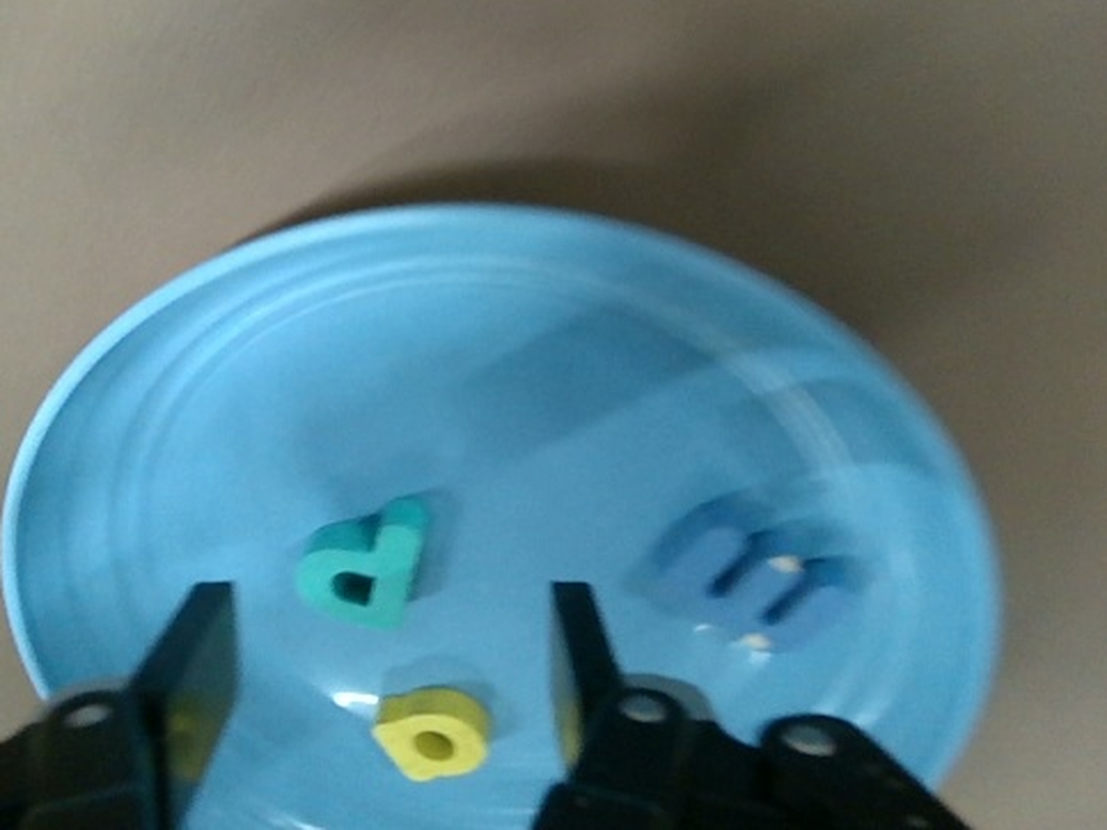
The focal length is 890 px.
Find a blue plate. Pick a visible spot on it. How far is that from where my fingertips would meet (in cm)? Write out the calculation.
Where the fingertips would meet: pixel (391, 625), depth ≈ 16.4 cm
Blue plate: pixel (512, 351), depth ≈ 17.2 cm
Forward = object depth − fingertip depth = 17.2 − 16.4 = 0.8 cm
Right of the fingertips ≈ 2.3 cm
Down from the fingertips ≈ -5.0 cm
Total distance = √(forward² + right² + down²) = √(0.8² + 2.3² + (-5.0)²) = 5.6 cm
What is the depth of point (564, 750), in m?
0.134
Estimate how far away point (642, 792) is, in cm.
9.2
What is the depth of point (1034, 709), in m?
0.206
